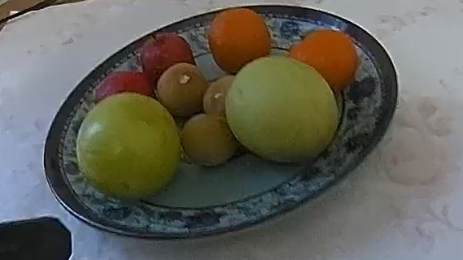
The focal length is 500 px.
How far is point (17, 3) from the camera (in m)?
0.515
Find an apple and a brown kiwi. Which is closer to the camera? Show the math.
Apple: pixel (164, 49), depth ≈ 25.7 cm
Brown kiwi: pixel (210, 144), depth ≈ 21.2 cm
Depths: 21.2 < 25.7
Closer: brown kiwi
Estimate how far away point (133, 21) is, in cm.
37.5
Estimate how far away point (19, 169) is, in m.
0.273
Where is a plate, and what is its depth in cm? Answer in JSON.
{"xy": [237, 195], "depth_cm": 20.9}
